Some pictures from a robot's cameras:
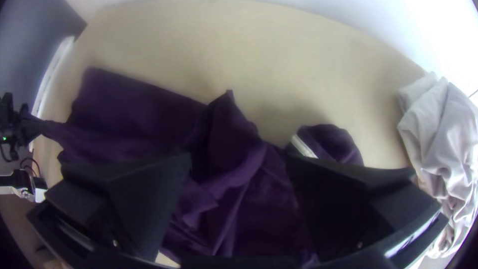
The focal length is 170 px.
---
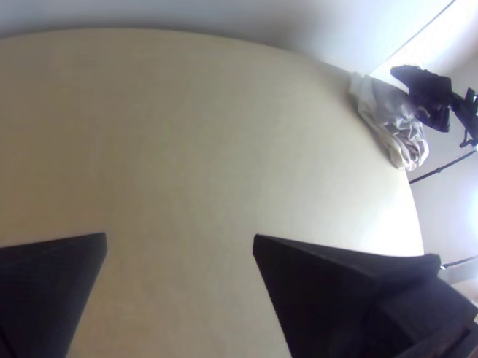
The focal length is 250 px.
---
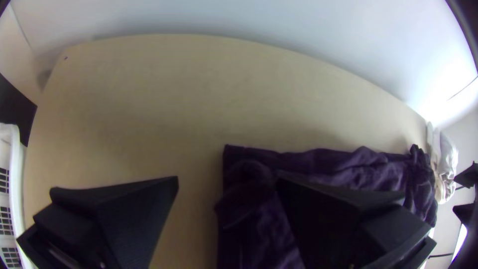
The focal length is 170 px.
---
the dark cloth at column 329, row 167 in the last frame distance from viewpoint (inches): 5.5
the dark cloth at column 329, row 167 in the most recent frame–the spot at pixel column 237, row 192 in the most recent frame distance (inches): 3.6
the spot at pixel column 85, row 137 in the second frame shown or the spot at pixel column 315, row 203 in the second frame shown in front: spot at pixel column 85, row 137 in the second frame shown
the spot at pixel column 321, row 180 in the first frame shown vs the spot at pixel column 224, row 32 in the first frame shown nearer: spot at pixel column 321, row 180 in the first frame shown
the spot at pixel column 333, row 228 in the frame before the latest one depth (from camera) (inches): 17.4
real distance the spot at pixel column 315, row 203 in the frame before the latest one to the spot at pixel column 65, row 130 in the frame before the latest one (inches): 16.0
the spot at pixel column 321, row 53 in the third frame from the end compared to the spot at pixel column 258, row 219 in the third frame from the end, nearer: spot at pixel column 258, row 219 in the third frame from the end
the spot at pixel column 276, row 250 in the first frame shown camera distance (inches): 6.0
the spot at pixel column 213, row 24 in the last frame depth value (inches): 10.7
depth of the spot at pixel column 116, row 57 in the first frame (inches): 10.8
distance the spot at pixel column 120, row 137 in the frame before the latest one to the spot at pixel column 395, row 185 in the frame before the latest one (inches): 28.5
